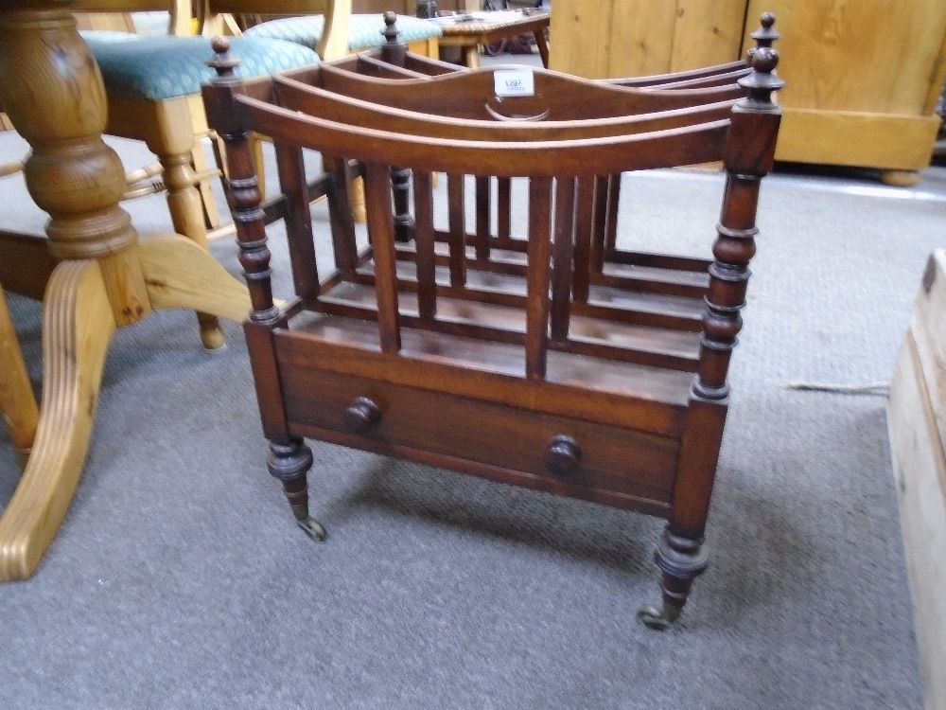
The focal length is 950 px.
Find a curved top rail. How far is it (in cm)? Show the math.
Position in the image: (489, 152)
Endpoints: (251, 126), (720, 156)
Span in the image = sqrt((720 - 251)^2 + (156 - 126)^2) = 470 px
True span ≈ 41.9 cm
Depth = focal length * true span / span in the image = 950 * 41.9 / 470 = 84.7 cm
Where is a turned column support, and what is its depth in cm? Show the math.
Position in the image: (718, 330)
Endpoints: (666, 624), (770, 13)
Span in the image = sqrt((770 - 666)^2 + (624 - 13)^2) = 620 px
True span ≈ 55.1 cm
Depth = focal length * true span / span in the image = 950 * 55.1 / 620 = 84.4 cm
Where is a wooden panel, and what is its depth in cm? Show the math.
Position in the image: (484, 430)
Endpoints: (283, 387), (672, 472)
Span in the image = sqrt((672 - 283)^2 + (472 - 387)^2) = 398 px
True span ≈ 40.9 cm
Depth = focal length * true span / span in the image = 950 * 40.9 / 398 = 97.6 cm
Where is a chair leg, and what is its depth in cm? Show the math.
Position in the image: (184, 197)
Endpoints: (167, 106), (213, 348)
Span in the image = sqrt((213 - 167)^2 + (348 - 106)^2) = 246 px
True span ≈ 36.0 cm
Depth = focal length * true span / span in the image = 950 * 36.0 / 246 = 139.0 cm
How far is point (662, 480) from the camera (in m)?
0.93
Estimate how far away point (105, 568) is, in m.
1.10
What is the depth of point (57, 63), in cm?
112.9
